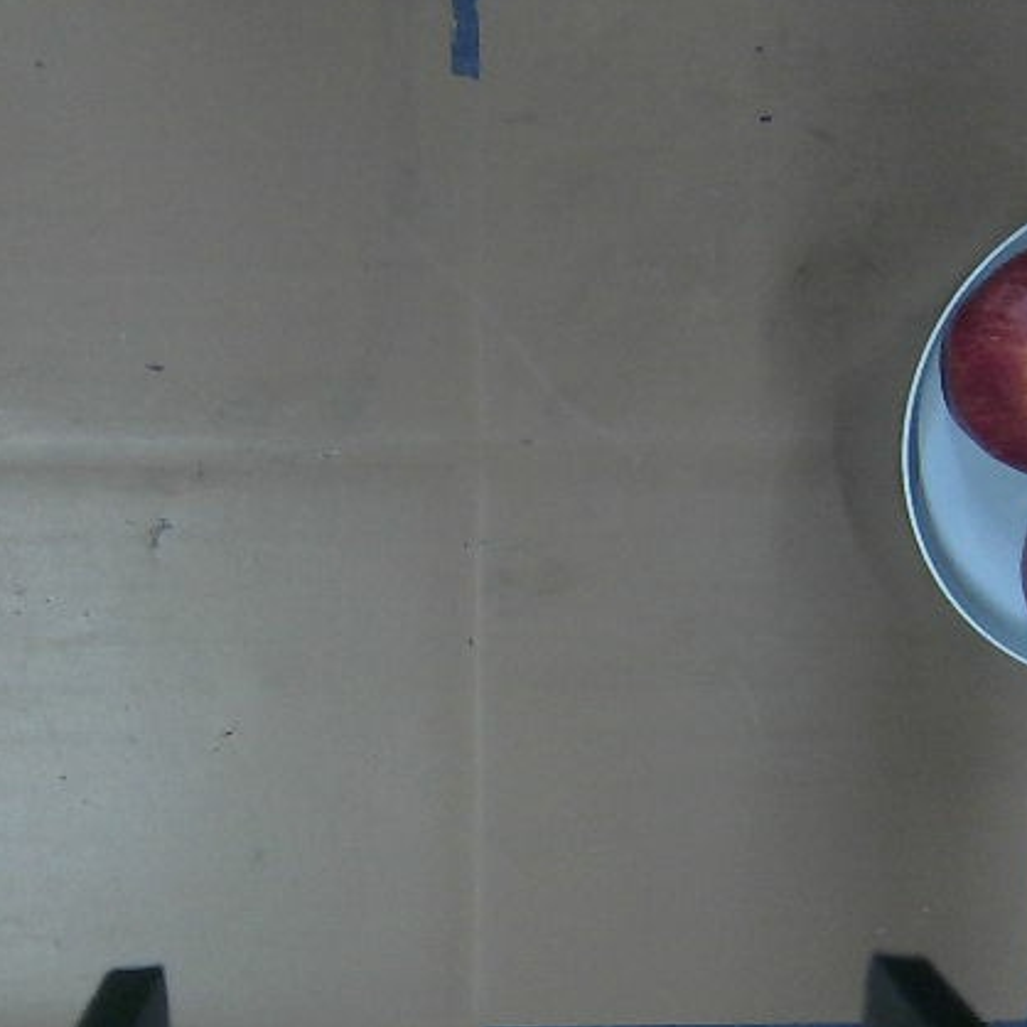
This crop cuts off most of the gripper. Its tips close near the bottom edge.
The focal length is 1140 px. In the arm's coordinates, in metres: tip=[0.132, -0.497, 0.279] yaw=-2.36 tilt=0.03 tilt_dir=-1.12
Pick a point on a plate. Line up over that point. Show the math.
Plate: pixel (939, 517)
Spot straight below the gripper: (452, 665)
Gap right in the picture ~ 0.183 m
Gap up in the picture ~ 0.052 m
Picture right, in the arm's axes = (cos(yaw), sin(yaw)) = (cos(-2.36), sin(-2.36)) = (-0.710, -0.704)
Picture up, in the arm's axes = (-sin(yaw), cos(yaw)) = (0.704, -0.710)
Move = gap right * picture right + gap up * picture up = 0.183 * (-0.710, -0.704) + 0.052 * (0.704, -0.710) = (-0.093, -0.166) m
Goal = tip + move = (0.132, -0.497) + (-0.093, -0.166) = (0.039, -0.663) m
Length of the move = sqrt((-0.093)**2 + (-0.166)**2) = 0.190 m
Lined up to begin with (within 0.02 m)? 0.190 >= 0.02, so no
